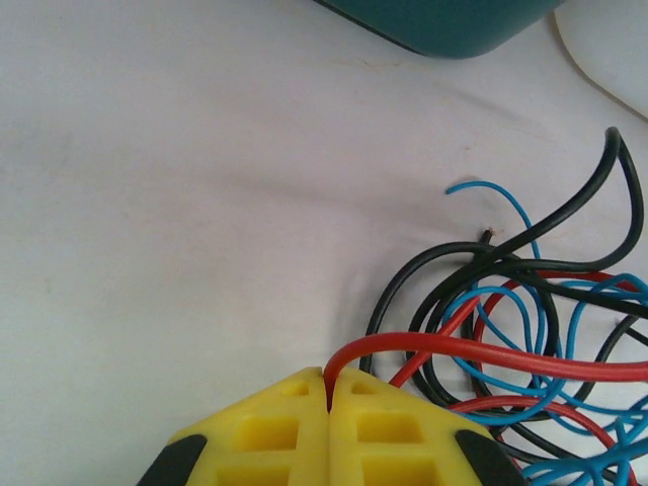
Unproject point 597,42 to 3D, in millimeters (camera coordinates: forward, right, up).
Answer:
(170, 118, 86)

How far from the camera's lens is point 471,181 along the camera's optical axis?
15.4cm

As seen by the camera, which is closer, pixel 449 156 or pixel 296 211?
pixel 296 211

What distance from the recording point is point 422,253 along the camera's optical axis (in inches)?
5.29

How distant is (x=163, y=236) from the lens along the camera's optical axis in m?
0.109

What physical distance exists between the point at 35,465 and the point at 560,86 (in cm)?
23.4

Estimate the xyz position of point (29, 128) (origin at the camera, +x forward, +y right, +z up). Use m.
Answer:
(0.102, -0.076, 0.029)

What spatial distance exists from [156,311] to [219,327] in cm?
1.7

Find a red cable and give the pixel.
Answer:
(476,351)

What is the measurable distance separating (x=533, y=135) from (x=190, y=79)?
140 millimetres

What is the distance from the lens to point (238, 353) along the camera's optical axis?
0.112 metres

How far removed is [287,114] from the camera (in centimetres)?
12.9

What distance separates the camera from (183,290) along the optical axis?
109 millimetres

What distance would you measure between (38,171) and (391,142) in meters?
0.107

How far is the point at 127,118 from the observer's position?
111 mm

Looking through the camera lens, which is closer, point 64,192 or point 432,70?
point 64,192

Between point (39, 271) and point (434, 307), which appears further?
point (434, 307)

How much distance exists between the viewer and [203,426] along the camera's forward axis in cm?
6.7
